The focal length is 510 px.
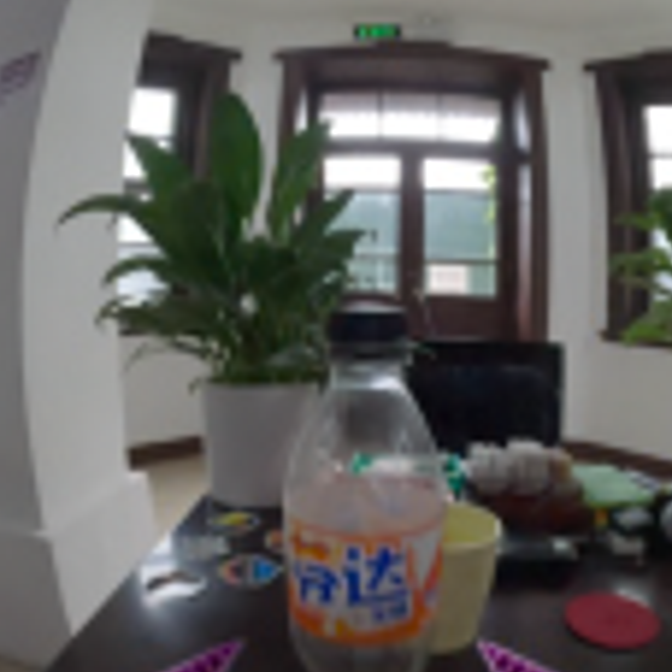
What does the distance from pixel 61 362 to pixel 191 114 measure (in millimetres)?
3247

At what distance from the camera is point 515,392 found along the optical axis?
1.090m

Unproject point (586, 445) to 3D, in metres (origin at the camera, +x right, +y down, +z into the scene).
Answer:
(1.866, 0.744, 3.455)

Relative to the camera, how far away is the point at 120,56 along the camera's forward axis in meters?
1.414

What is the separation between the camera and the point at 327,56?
361.6 cm

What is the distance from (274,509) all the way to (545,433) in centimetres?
68.7

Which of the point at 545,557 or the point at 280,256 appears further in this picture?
the point at 280,256

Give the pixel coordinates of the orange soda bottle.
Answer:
[368,568]

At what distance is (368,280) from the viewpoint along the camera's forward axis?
4102mm

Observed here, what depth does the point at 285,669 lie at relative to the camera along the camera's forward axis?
31.9 centimetres

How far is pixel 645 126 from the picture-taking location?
319.1 centimetres

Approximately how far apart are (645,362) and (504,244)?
139.8cm

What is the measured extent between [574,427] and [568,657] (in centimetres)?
364.6

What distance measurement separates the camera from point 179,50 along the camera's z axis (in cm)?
342.7

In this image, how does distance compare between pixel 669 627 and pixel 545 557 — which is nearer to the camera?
pixel 669 627

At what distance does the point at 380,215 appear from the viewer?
159.96 inches

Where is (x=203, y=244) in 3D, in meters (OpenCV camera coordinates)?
(-0.155, -0.113, 0.592)
